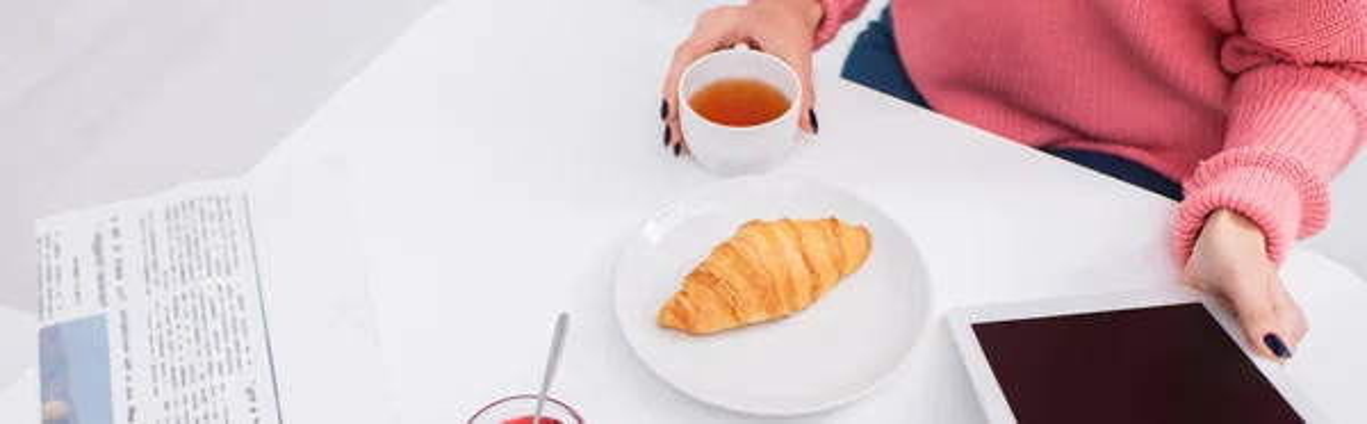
1. the white plate, width
Tell me briefly.
That'd be about 20.5 cm.
2. What's the depth of the croissant in this frame? Tell me briefly.
Somewhere near 96.5 cm.
3. Not the length, the width: how wide is the white cup? Tell me briefly.
My estimate is 9.2 cm.
4. How wide is the croissant where the fingers would close on it? Tell me briefly.
That'd be about 6.3 cm.
5. Along whichever side is longest, how long is the croissant? Tell me briefly.
Roughly 14.6 cm.
